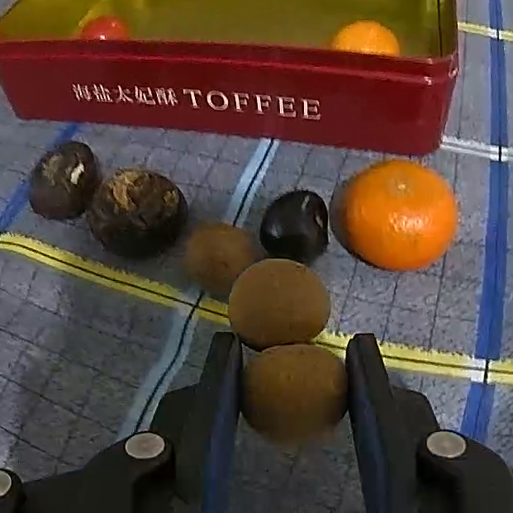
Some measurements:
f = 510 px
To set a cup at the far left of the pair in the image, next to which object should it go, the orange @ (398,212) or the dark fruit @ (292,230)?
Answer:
The dark fruit.
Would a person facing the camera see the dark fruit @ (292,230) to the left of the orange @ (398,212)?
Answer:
No.
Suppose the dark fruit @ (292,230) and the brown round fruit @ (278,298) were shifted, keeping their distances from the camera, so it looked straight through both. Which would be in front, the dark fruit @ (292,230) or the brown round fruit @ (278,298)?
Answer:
The brown round fruit.
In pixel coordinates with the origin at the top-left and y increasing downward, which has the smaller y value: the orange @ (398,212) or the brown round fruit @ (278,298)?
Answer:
The orange.
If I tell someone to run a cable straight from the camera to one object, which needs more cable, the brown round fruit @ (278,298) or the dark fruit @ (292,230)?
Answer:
The dark fruit.
